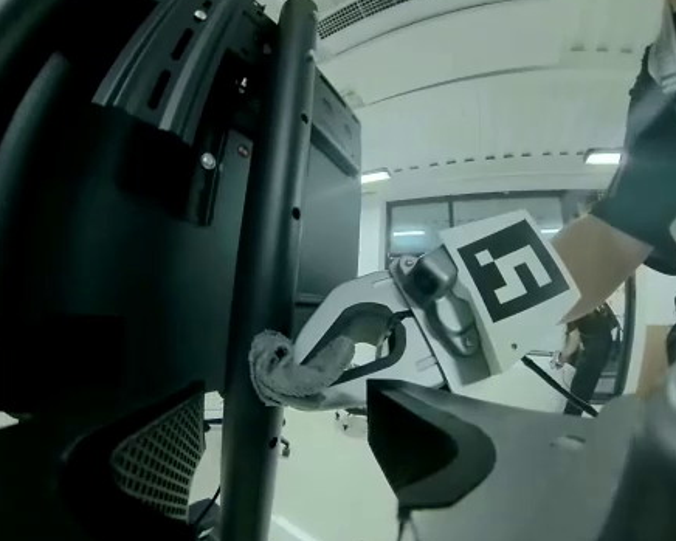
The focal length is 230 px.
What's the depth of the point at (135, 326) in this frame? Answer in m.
~0.149 m

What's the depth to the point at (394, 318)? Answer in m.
~0.170 m

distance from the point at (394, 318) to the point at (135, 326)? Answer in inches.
~8.3 in

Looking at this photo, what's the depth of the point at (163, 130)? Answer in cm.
~12.0 cm

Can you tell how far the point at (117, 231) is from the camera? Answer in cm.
~13.5 cm

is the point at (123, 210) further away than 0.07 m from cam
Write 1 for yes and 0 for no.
1

